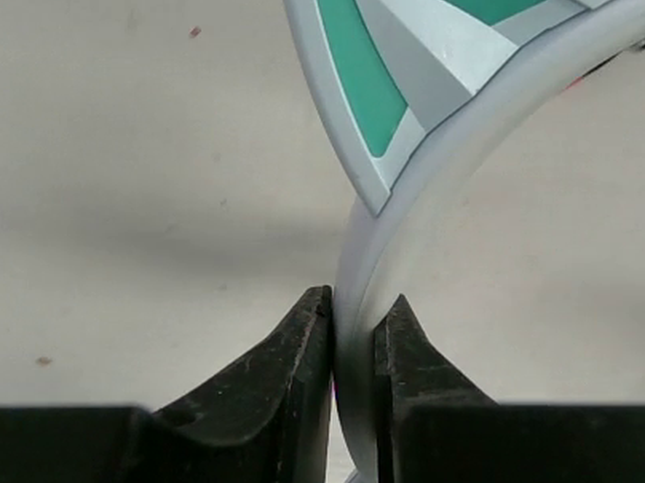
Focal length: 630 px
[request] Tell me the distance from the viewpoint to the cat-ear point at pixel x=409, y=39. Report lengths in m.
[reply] ~0.097 m
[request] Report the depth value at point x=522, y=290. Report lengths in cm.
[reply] ~42.4 cm
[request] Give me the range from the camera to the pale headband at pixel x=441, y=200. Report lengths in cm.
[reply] ~10.8 cm
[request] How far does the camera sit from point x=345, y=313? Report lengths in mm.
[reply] ~121 mm
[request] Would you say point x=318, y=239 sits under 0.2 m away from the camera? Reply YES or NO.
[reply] NO
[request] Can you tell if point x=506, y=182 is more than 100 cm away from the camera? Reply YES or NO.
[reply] NO
